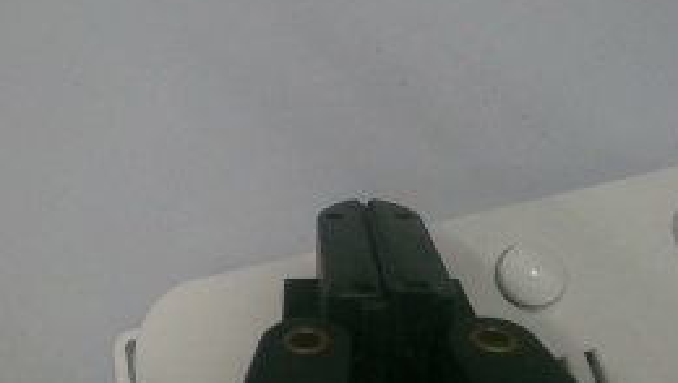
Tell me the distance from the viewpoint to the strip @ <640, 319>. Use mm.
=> Close to 123 millimeters.
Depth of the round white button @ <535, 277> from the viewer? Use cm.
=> It's 12.5 centimeters away.
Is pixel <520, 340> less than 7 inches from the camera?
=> Yep
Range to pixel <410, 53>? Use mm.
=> 185 millimeters from the camera.
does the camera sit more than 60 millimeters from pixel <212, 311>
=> Yep
